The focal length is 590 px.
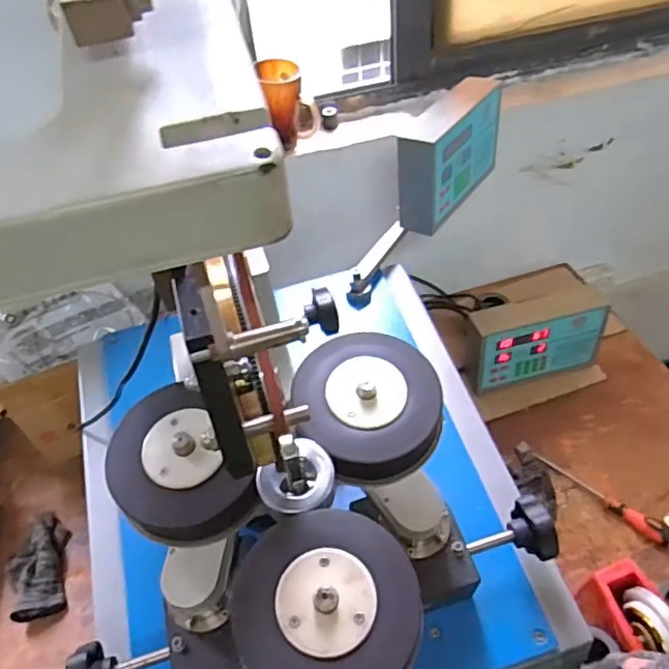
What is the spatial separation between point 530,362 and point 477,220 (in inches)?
11.38

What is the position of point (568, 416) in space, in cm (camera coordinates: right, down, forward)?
(39.9, 14.1, 100.8)

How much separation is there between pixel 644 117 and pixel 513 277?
1.201ft

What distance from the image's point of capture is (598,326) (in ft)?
3.23

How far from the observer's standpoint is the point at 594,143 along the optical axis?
1.08m

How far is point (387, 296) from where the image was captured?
0.87 metres

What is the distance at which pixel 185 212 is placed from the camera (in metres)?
0.18

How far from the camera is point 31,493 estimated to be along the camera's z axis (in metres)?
1.00

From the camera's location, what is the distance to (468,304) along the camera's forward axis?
3.778 feet

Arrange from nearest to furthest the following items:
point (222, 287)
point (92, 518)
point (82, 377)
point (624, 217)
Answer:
1. point (222, 287)
2. point (92, 518)
3. point (82, 377)
4. point (624, 217)

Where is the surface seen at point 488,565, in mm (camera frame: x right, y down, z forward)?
(165, 249, 633)

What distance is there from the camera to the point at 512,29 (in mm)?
994

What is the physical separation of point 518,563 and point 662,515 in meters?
0.34

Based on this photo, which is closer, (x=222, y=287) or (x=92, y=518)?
(x=222, y=287)

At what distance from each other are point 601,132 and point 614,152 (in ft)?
0.20

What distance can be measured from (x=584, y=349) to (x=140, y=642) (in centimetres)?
80.6

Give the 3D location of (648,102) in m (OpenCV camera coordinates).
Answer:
(0.566, -0.419, 1.062)

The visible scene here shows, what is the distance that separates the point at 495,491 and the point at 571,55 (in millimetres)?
790

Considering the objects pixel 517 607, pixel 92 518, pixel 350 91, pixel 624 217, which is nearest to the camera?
pixel 517 607

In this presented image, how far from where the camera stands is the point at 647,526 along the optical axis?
0.83 metres

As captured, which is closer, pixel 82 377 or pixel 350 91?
pixel 82 377

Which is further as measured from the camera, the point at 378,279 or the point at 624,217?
the point at 624,217

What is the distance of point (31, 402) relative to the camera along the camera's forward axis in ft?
2.96
